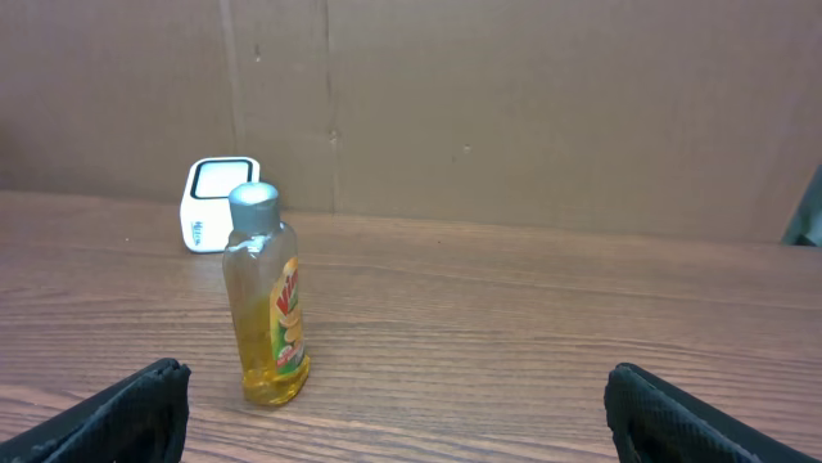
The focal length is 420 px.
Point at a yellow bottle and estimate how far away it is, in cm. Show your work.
Pixel: (261, 250)
Edges: (229, 297), (296, 289)
Size in pixels = √((296 - 229)² + (297 - 289)²) = 67 px
Physical size ≈ 4.6 cm
Distance from the camera = focal length × physical size / size in pixels = 420 × 4.6 / 67 = 28.8 cm
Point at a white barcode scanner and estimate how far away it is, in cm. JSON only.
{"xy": [218, 174], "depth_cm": 54.7}
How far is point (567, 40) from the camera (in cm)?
51.4
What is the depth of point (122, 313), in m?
0.407
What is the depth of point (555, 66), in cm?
52.8
